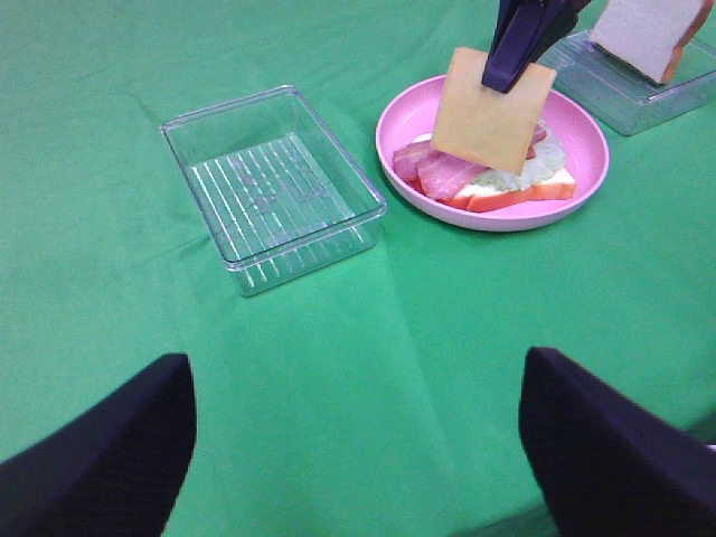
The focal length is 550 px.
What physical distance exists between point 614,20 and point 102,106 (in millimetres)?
581

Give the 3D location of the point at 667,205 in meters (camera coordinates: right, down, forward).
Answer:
(0.278, -0.035, 0.498)

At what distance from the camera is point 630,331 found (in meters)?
0.41

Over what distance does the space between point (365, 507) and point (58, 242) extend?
33.5 centimetres

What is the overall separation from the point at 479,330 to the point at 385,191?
0.16 metres

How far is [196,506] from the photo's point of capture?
33.5 cm

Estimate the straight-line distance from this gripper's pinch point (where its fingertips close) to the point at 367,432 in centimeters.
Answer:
26.0

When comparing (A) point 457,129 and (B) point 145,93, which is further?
(B) point 145,93

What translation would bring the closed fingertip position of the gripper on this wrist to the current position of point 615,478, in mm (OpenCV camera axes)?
(39, 3, -38)

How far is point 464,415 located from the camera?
1.216 ft

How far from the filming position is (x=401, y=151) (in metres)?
0.52

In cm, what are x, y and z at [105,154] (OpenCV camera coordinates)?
(-24.7, -8.8, 54.8)

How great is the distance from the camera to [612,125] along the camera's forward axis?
1.875 ft

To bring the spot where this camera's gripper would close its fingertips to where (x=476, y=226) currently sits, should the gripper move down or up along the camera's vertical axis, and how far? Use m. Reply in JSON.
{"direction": "up", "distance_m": 0.047}

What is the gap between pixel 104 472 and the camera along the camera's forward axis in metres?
0.08

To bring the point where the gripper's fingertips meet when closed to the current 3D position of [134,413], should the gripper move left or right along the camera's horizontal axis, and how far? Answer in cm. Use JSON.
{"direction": "left", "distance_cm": 3.6}

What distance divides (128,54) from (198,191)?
27.0cm

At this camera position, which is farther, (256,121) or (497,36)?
(256,121)

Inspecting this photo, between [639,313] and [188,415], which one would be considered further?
[639,313]

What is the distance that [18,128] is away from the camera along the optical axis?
0.58 metres

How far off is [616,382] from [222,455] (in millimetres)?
271

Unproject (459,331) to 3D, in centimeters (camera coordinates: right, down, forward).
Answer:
(7.7, 6.5, 41.3)

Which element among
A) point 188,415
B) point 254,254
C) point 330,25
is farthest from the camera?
point 330,25

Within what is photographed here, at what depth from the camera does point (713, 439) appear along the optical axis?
1.191ft

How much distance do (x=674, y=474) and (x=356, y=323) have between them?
350 mm

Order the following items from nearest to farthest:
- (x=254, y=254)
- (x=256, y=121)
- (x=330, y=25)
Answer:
(x=254, y=254) → (x=256, y=121) → (x=330, y=25)

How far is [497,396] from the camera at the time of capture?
38.0 centimetres
